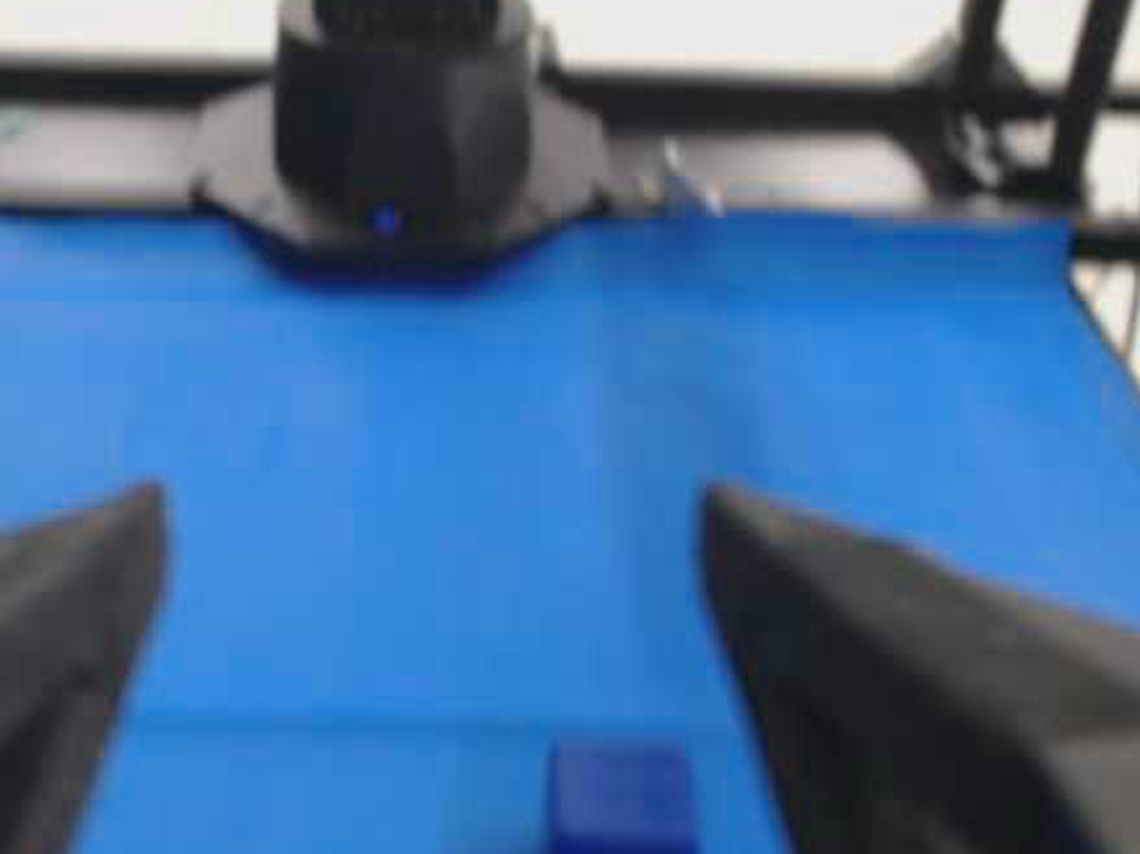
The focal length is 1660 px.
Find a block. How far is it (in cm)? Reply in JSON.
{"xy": [619, 842], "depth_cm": 44.1}
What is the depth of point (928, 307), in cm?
74.9
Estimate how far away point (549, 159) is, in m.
0.802
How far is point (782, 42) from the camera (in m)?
2.475
